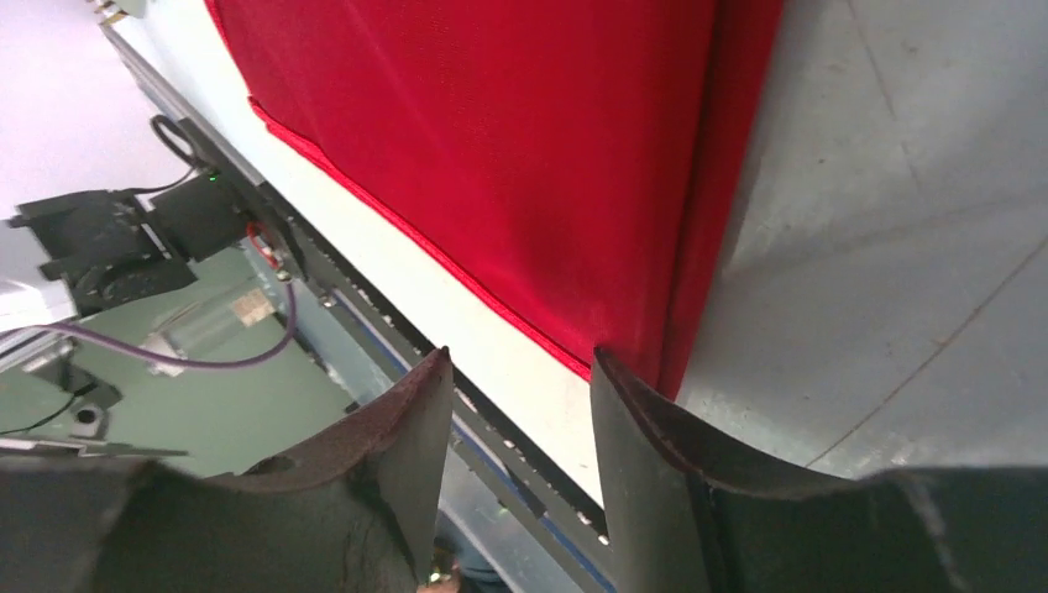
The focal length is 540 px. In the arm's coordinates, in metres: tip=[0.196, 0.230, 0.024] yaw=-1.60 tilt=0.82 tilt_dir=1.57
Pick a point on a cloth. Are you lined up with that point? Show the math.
Cloth: pixel (529, 124)
Spot straight below the gripper: (558, 329)
Offset right in the picture ≈ -0.012 m
Offset up in the picture ≈ 0.064 m
Picture right, in the arm's axes = (cos(yaw), sin(yaw)) = (cos(-1.60), sin(-1.60)) = (-0.029, -1.000)
Picture up, in the arm's axes = (-sin(yaw), cos(yaw)) = (1.000, -0.029)
Move = offset right × picture right + offset up × picture up = -0.012 × (-0.029, -1.000) + 0.064 × (1.000, -0.029) = (0.064, 0.010) m
New position = tip + move = (0.196, 0.230) + (0.064, 0.010) = (0.260, 0.240) m
Length of the move = √(0.064² + 0.010²) = 0.065 m
Lined up (within 0.02 m)? 0.065 ≥ 0.02, so no
